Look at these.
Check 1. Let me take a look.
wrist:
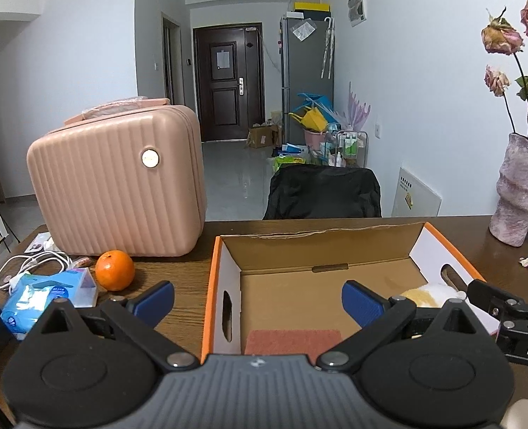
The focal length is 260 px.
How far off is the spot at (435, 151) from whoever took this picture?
100.5 centimetres.
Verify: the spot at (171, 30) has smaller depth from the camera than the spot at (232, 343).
No.
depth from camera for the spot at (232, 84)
409.6 centimetres.
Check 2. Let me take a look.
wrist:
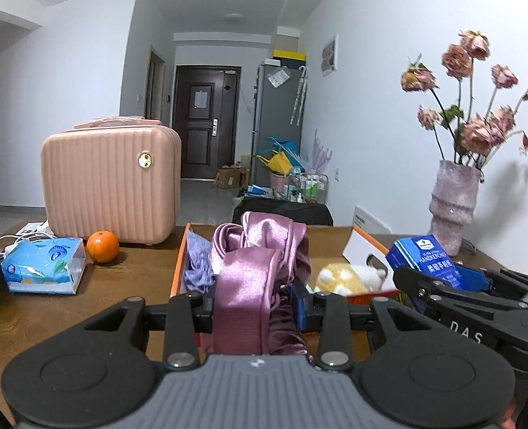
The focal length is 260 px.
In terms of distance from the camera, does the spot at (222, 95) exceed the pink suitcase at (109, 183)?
Yes.
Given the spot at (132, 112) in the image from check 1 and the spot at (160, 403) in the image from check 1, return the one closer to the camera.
The spot at (160, 403) in the image from check 1.
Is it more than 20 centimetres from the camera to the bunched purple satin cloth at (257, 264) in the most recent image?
No.
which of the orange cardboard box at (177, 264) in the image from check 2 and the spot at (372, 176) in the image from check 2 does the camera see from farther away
The spot at (372, 176) in the image from check 2.
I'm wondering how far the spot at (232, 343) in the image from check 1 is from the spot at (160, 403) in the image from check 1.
22.7 centimetres.
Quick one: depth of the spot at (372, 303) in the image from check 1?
10.4 centimetres.
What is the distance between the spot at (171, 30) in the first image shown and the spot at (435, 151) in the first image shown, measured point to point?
372.0 centimetres.
